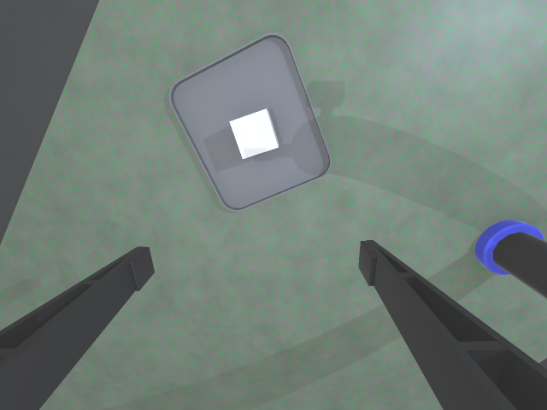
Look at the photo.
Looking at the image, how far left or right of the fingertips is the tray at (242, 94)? Something like 4.0 cm left.
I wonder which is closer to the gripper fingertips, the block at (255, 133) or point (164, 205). Go with the block at (255, 133).
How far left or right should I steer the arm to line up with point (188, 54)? Roughly 11.2 cm left.
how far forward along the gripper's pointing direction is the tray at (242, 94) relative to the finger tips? That'd be 27.6 cm.
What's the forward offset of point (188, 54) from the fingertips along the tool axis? 28.1 cm more.
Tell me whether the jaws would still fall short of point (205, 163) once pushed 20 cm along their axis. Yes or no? yes
